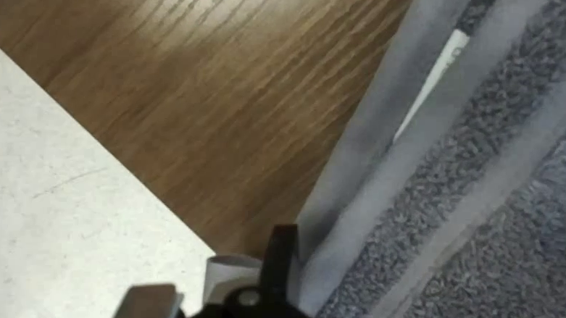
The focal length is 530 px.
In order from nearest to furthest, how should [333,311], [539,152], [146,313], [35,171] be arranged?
[146,313], [539,152], [333,311], [35,171]

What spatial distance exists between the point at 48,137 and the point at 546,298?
1.064m

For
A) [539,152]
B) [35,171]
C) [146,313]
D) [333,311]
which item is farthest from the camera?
[35,171]

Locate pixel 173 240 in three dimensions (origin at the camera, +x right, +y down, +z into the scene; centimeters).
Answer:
(-21.1, 16.0, 107.4)

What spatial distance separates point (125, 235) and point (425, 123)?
1.019m

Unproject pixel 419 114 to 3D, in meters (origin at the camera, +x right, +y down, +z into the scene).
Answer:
(0.040, -0.013, 0.152)

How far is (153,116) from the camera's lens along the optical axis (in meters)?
0.183

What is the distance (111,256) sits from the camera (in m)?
1.116

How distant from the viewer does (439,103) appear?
0.489ft

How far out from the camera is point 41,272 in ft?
3.819

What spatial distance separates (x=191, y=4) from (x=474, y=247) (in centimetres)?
11.3

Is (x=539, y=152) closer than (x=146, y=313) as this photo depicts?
No

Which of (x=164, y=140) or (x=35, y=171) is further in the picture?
(x=35, y=171)

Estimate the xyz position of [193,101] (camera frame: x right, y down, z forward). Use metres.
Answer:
(-0.028, -0.019, 0.179)

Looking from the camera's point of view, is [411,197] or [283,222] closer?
[411,197]

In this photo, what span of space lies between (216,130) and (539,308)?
11.7 cm

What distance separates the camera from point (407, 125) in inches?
6.03

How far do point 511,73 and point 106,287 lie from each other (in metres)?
1.121

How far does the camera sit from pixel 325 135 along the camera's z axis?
17.1cm

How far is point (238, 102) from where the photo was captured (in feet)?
0.574

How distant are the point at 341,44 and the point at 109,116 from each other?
0.082 metres

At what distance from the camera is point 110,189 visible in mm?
1076

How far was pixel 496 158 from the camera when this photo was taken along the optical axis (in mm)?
146
